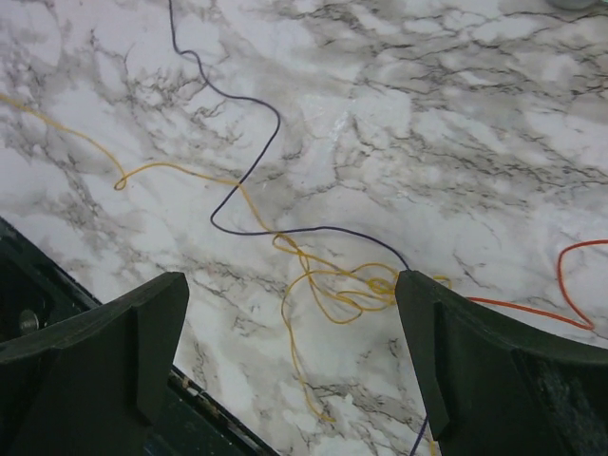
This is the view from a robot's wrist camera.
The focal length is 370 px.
Q: Work out whether pixel (x=363, y=310) or pixel (x=508, y=136) is the more distant one.
A: Pixel (x=363, y=310) is farther.
Q: Does pixel (x=547, y=199) or pixel (x=370, y=192) sit farther from the camera?
A: I'd go with pixel (x=370, y=192).
Q: What distance separates pixel (x=124, y=136) from the camera?
A: The camera is 33.5cm from pixel (x=124, y=136).
Q: Give me the range from the camera to pixel (x=411, y=217).
A: Around 24.5cm.
Q: Less than 11cm from the camera: is that where pixel (x=316, y=67) is?
A: No
